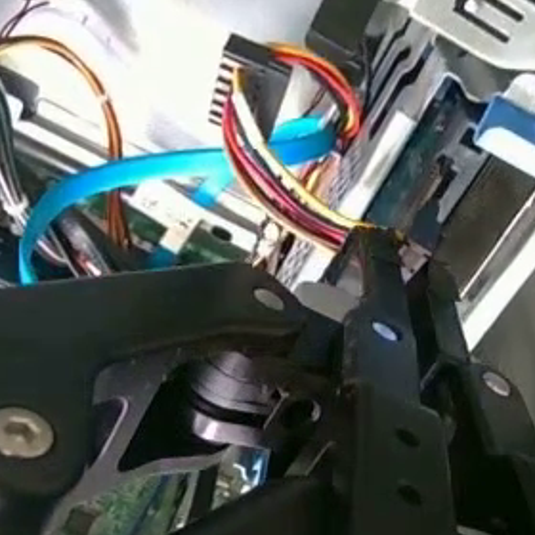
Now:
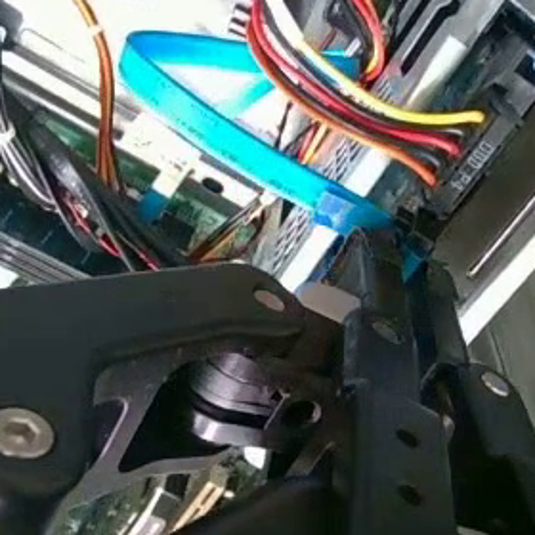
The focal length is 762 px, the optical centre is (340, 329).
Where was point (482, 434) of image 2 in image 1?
on the gripper
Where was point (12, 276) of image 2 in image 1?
hidden
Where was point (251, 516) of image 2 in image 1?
on the gripper
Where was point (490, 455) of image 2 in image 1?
on the gripper
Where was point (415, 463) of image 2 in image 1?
on the gripper
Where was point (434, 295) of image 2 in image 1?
on the gripper
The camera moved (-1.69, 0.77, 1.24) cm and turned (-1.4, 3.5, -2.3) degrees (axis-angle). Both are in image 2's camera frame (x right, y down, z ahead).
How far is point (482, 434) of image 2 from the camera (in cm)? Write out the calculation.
In image 1: it moves with the camera, so can't triangulate
Estimated depth ~ 11.1 cm
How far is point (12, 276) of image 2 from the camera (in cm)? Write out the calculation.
In image 1: hidden, so can't triangulate
Estimated depth ~ 32.7 cm
